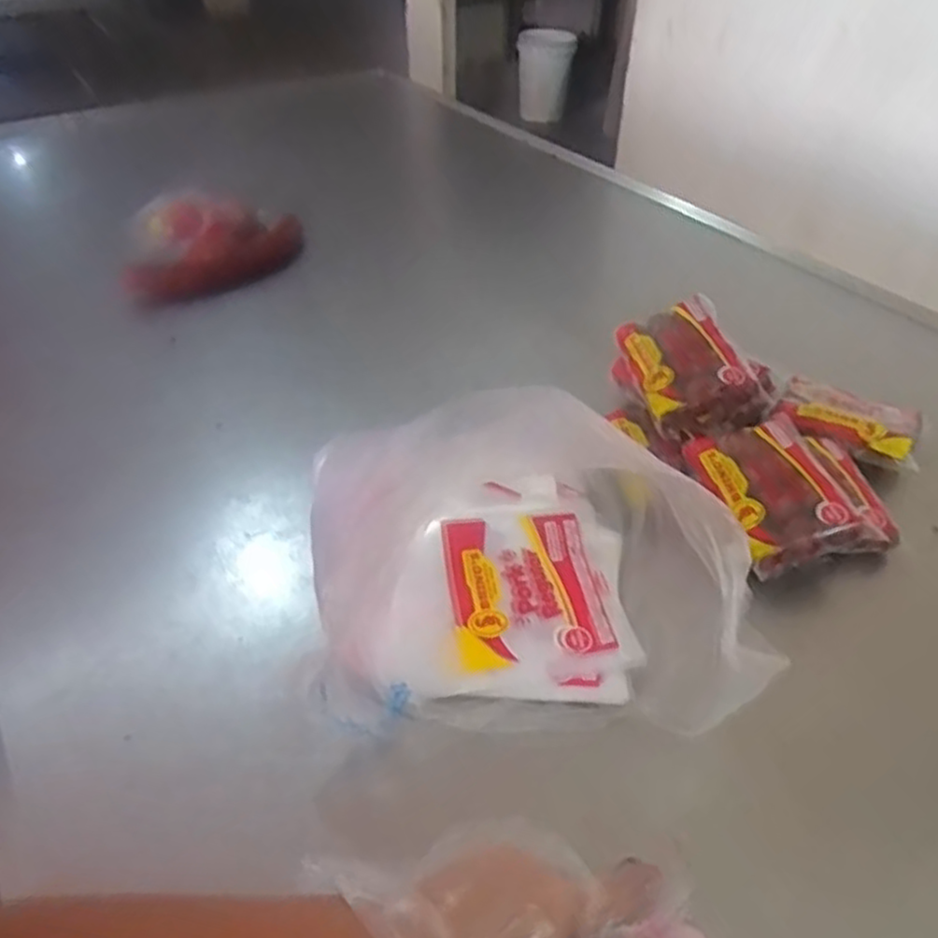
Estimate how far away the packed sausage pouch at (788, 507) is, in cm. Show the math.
Endpoints: (682, 448), (896, 544)
Actual span ≈ 19.9 cm
Apparent span = sqrt((896 - 682)^2 + (544 - 448)^2) = 235 px
Focal length ≈ 740 px
Depth = focal length * actual span / apparent span = 740 * 19.9 / 235 = 62.7 cm
